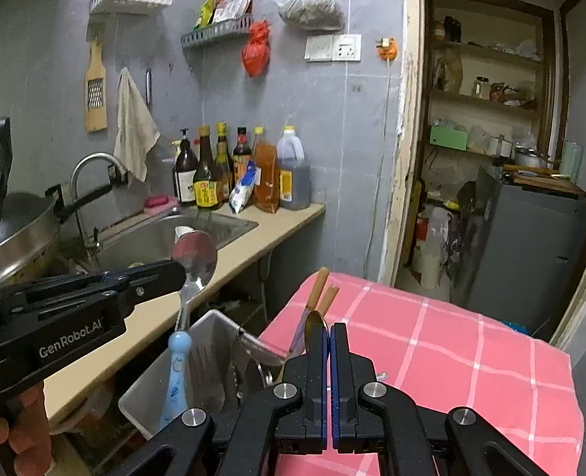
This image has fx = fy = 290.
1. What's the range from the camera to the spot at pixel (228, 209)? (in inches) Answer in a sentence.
Measured from the camera, the spot at pixel (228, 209) is 36.1 inches away.
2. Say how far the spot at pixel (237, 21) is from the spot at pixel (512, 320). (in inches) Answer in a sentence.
The distance of the spot at pixel (237, 21) from the spot at pixel (512, 320) is about 64.9 inches.
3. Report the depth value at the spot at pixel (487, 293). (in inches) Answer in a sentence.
Measured from the camera, the spot at pixel (487, 293) is 42.6 inches away.
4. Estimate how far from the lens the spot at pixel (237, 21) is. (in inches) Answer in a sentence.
The camera is separated from the spot at pixel (237, 21) by 28.9 inches.
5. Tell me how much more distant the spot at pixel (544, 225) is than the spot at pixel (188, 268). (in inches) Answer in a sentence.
With the spot at pixel (188, 268) set to zero depth, the spot at pixel (544, 225) sits at 26.4 inches.
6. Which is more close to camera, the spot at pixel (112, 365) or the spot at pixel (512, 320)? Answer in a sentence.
Of the two, the spot at pixel (112, 365) and the spot at pixel (512, 320), the one nearest the camera is the spot at pixel (112, 365).
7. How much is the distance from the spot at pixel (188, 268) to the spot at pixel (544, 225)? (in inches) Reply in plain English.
Straight-line distance, the spot at pixel (188, 268) to the spot at pixel (544, 225): 49.6 inches.
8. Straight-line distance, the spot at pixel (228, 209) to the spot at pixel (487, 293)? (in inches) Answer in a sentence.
The straight-line distance between the spot at pixel (228, 209) and the spot at pixel (487, 293) is 44.3 inches.
